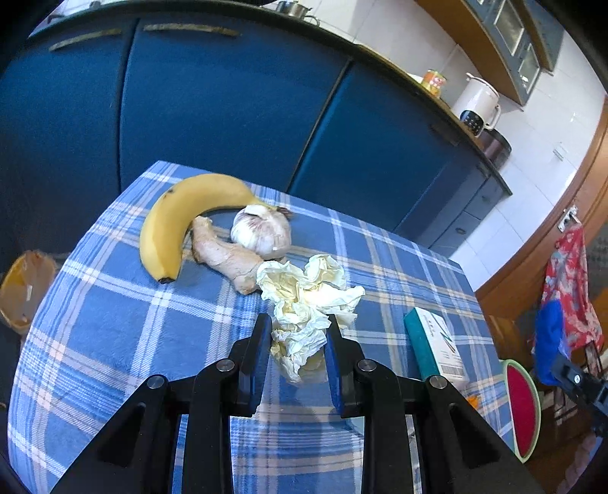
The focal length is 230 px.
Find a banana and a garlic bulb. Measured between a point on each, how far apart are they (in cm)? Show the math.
Banana: at (193, 196), depth ≈ 18.6 cm
Garlic bulb: at (262, 230), depth ≈ 19.1 cm
Difference across the image ≈ 7.1 cm
Depth difference = 19.1 - 18.6 = 0.5 cm
Distance = √(difference across the image² + depth difference²) = √(7.1² + 0.5²) = 7.1 cm
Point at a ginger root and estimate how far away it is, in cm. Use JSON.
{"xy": [235, 261], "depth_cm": 17.2}
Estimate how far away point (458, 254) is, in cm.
124.3
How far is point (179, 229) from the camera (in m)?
0.168
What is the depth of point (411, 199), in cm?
69.9
